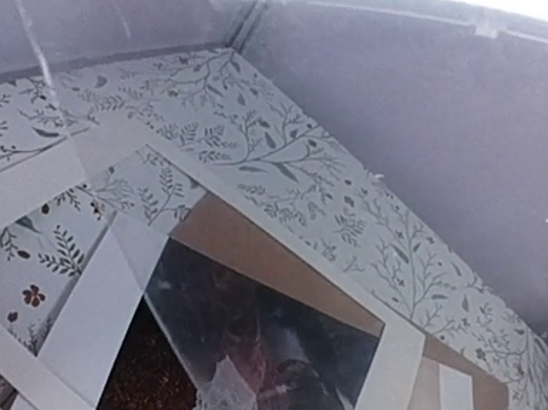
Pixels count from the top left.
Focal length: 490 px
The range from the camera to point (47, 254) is 345 mm.
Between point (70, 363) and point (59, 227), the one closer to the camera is point (70, 363).
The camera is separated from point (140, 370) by 315 mm.
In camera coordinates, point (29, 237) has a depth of 347 mm.
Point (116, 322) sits 332 mm from the camera.
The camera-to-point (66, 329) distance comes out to 308 mm.
